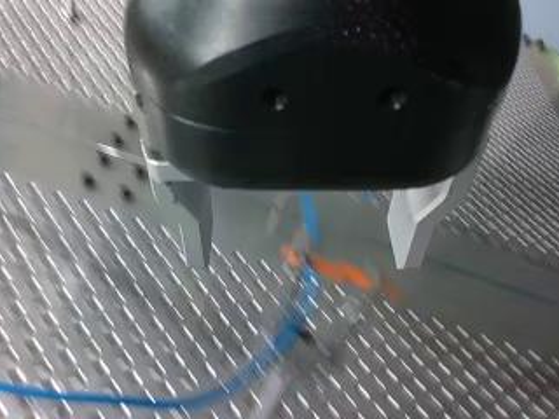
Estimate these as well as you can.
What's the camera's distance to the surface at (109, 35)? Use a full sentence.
In camera coordinates, the surface at (109, 35) has a depth of 23 inches.
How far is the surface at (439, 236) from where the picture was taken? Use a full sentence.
In camera coordinates, the surface at (439, 236) has a depth of 20 inches.
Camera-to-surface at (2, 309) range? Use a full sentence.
In this image, the depth of the surface at (2, 309) is roughly 12 inches.
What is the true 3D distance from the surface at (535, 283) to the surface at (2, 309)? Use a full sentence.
distance from the surface at (535, 283) to the surface at (2, 309) is roughly 17 inches
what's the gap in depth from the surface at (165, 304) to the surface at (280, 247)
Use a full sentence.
The depth gap between the surface at (165, 304) and the farther surface at (280, 247) is 3 inches.
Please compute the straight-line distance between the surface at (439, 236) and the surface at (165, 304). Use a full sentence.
The vector from the surface at (439, 236) to the surface at (165, 304) has a length of 11 inches.
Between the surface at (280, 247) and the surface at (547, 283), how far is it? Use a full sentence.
The surface at (547, 283) and the surface at (280, 247) are 10 inches apart.
